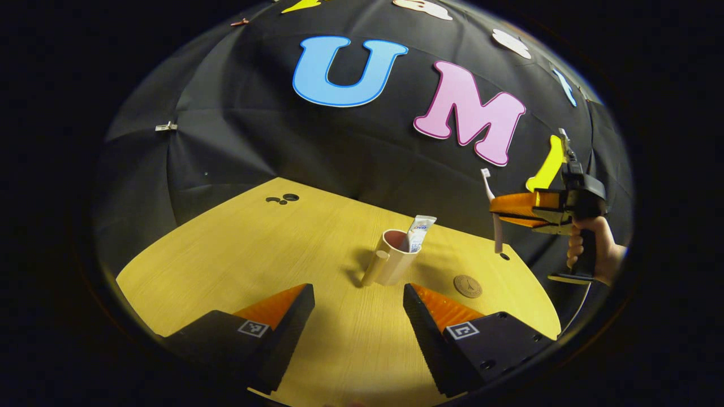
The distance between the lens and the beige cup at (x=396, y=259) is 28 cm.
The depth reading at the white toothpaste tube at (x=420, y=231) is 28 cm.
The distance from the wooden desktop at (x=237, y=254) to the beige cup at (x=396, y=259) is 28 cm.
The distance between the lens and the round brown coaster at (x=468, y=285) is 35 cm.
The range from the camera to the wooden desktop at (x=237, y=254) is 26 cm.
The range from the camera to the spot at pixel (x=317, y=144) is 53 cm.
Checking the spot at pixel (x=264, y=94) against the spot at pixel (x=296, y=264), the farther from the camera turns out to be the spot at pixel (x=264, y=94).
